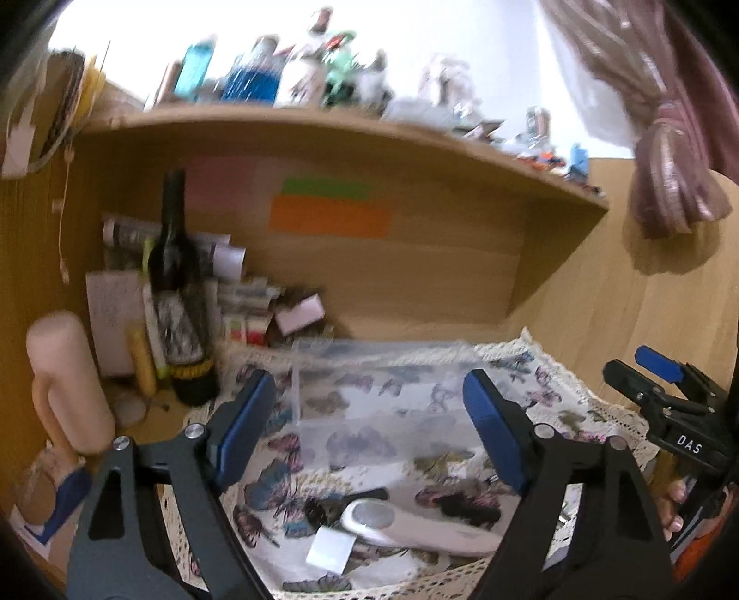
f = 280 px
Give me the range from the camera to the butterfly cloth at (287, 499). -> 210mm
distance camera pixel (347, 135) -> 263mm
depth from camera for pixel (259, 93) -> 223mm
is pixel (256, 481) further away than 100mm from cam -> yes
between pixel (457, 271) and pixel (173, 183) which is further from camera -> pixel (457, 271)
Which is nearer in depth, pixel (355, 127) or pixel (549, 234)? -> pixel (355, 127)
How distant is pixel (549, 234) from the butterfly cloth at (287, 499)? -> 617mm
